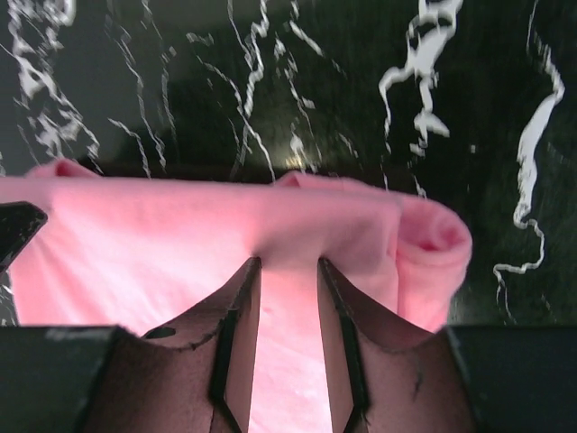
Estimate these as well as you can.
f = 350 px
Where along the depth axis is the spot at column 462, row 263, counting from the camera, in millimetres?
131
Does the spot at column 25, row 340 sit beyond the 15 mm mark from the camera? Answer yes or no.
yes
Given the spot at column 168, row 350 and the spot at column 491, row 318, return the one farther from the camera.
spot at column 491, row 318
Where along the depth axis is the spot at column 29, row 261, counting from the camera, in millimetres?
215
